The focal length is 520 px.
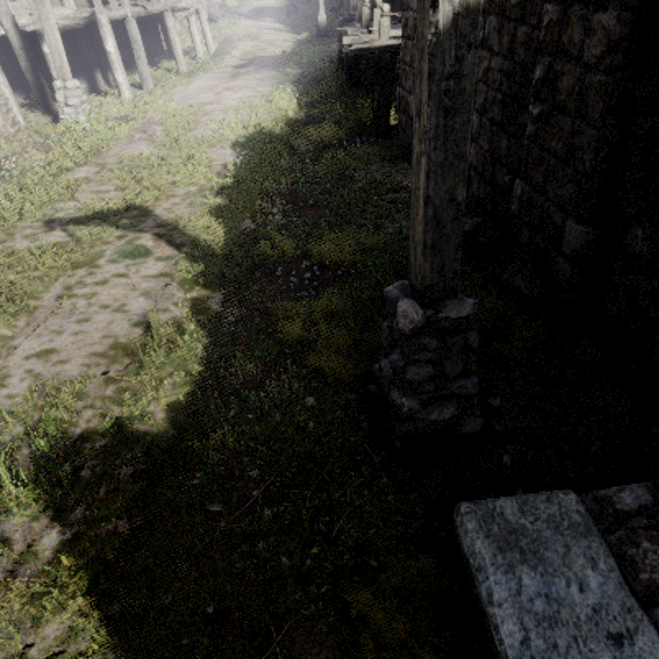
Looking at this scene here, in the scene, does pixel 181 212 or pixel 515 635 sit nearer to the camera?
pixel 515 635

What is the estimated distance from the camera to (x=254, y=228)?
8.04 metres

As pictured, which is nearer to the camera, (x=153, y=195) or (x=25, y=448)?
(x=25, y=448)

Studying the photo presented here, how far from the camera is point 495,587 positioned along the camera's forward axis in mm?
2626

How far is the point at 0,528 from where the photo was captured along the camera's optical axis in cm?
365

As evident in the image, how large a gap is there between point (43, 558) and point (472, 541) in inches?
108

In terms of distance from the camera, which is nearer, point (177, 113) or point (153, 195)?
point (153, 195)

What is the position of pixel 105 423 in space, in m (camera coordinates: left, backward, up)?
(1.83, -4.34, -0.76)

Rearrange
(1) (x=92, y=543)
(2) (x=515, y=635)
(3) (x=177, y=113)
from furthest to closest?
(3) (x=177, y=113) > (1) (x=92, y=543) > (2) (x=515, y=635)

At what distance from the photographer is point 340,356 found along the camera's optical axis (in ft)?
16.2

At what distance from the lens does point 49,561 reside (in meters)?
3.46

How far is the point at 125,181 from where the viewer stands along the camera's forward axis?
9.64 m

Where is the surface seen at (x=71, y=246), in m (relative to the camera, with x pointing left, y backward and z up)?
(3.71, -7.54, 1.21)

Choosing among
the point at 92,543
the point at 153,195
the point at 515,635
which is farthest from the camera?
the point at 153,195

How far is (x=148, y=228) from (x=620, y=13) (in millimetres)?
6395

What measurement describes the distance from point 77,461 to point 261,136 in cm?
934

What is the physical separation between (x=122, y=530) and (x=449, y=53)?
3.68 m

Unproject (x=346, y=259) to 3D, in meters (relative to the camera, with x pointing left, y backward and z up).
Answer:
(-0.22, -6.64, 0.90)

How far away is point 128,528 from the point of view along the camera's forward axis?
12.1 ft

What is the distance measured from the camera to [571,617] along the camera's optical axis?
8.19 ft

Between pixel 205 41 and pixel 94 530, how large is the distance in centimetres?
3171

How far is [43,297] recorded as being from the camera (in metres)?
6.35

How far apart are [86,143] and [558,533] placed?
12.6 meters
